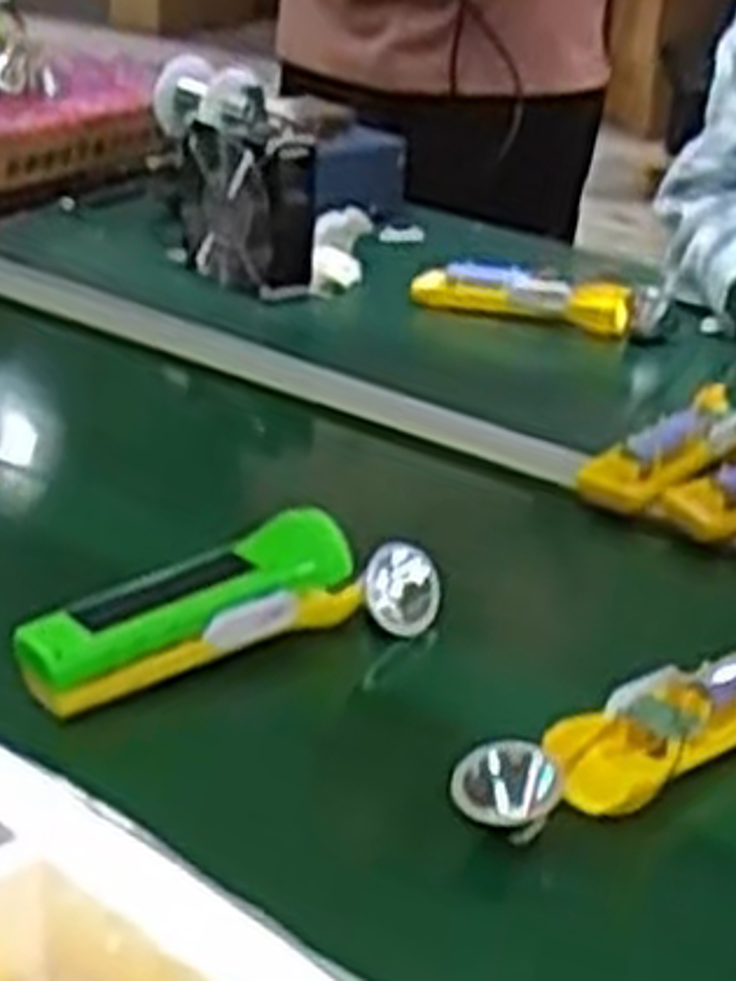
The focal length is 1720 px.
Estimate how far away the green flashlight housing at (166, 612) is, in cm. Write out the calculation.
Edge pixels: (17, 668), (352, 553)
Actual size ≈ 17.0 cm
Size in pixels = √((352 - 17)² + (668 - 553)²) = 354 px
Depth = focal length · actual size / size in pixels = 1720 · 17.0 / 354 = 82.6 cm
